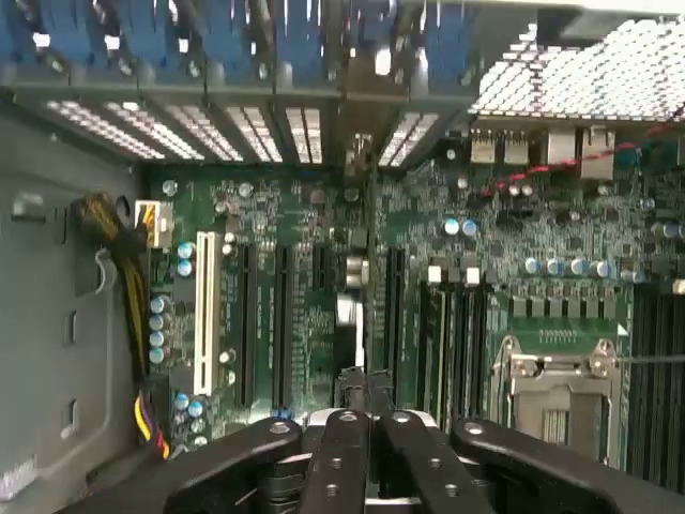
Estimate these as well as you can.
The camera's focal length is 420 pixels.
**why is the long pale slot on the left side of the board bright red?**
it isn't red, it's cream or off-white.

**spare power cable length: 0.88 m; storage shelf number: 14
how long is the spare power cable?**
0.88 m

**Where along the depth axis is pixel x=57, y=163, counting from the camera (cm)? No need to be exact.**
Approximately 16 centimeters

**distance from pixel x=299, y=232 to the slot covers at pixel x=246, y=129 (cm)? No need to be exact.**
Approximately 8 centimeters

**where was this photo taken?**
it looks like the inside of an open computer case, looking at the motherboard.

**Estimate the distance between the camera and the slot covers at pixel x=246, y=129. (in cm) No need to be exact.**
Approximately 16 centimeters

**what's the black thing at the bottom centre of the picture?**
it's the robot's or hand-held gripper, with its dark fingers reaching into view.

